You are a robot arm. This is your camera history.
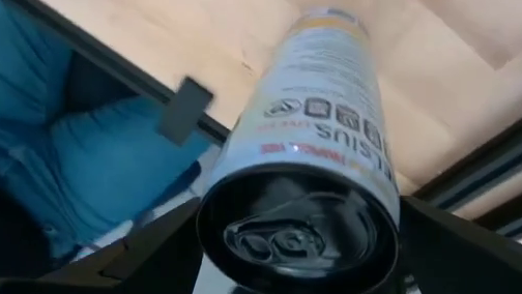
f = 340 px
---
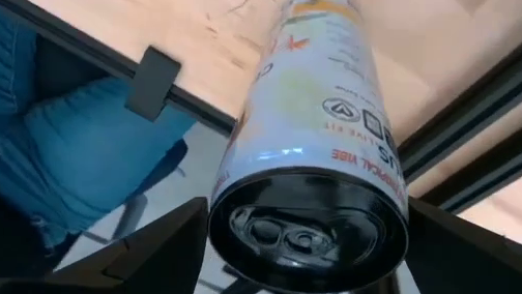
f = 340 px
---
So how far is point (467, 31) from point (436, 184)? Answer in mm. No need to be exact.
118
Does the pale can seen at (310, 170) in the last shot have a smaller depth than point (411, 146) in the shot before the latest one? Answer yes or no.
yes
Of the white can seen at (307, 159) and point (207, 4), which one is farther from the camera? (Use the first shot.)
point (207, 4)
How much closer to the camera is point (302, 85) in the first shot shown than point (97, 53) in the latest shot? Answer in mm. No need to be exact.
126
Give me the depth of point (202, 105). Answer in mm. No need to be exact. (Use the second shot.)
252
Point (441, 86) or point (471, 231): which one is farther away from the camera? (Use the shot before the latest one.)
point (441, 86)
